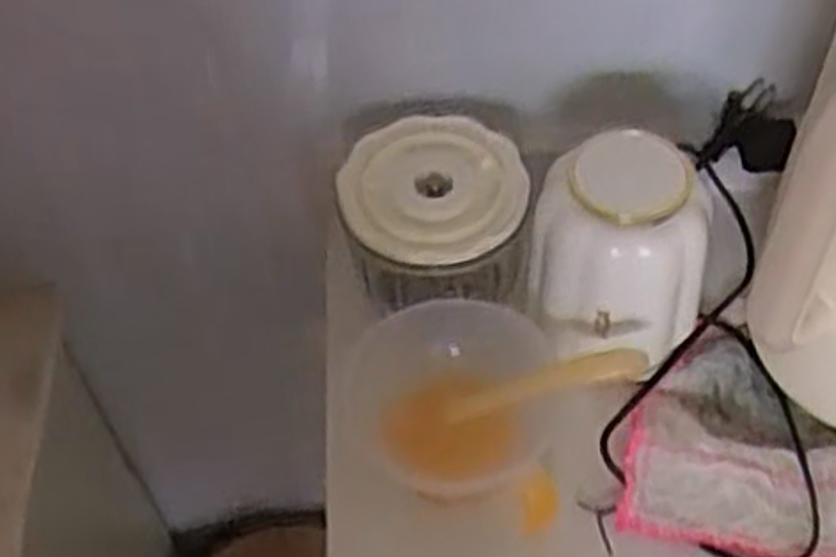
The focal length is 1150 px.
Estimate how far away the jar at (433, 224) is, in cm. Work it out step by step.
Edge pixels: (335, 208), (531, 208)
Physical size ≈ 10.6 cm
Size in pixels = 531 - 335 = 196 px
Distance from the camera = focal length · physical size / size in pixels = 1150 · 10.6 / 196 = 62.2 cm
